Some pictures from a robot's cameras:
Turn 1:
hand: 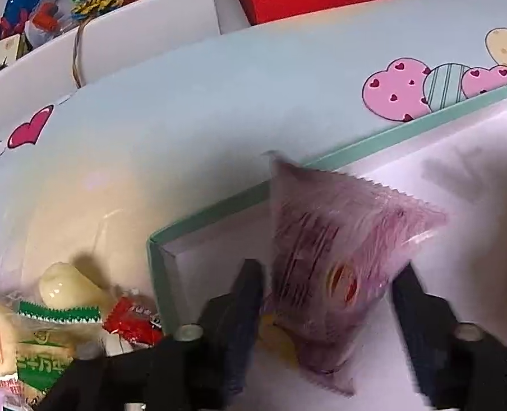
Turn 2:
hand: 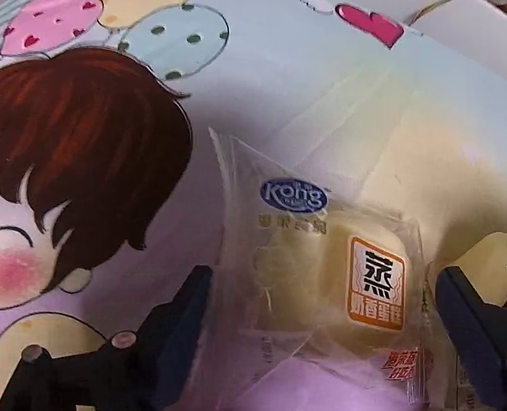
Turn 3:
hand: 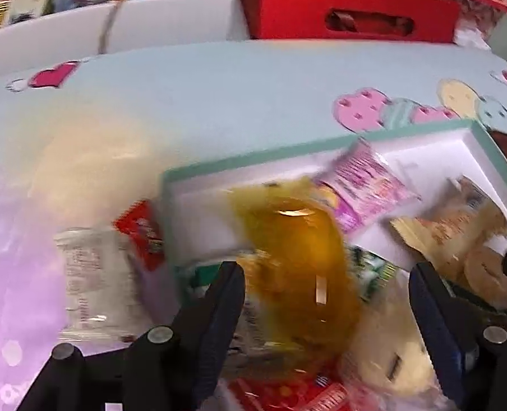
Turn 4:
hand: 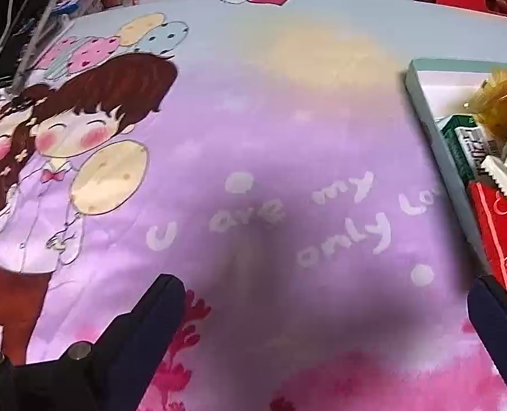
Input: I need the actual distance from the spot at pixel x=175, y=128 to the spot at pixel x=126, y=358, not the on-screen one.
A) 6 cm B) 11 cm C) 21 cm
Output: C
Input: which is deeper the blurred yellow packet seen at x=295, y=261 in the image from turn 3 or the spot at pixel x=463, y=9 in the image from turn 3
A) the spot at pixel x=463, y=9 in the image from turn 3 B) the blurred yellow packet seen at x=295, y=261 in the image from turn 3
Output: A
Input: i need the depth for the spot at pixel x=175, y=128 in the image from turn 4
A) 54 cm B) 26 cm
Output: B
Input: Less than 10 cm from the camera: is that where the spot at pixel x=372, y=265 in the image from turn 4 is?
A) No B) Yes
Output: A
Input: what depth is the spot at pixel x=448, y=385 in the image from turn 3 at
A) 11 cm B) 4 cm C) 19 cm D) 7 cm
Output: D
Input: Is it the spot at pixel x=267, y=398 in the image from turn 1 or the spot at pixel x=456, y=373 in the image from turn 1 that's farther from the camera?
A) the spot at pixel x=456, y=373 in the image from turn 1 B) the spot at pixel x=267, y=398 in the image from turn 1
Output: B
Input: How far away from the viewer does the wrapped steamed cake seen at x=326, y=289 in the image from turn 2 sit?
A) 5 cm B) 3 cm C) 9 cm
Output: C
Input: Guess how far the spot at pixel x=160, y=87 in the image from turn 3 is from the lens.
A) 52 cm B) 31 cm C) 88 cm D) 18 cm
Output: B
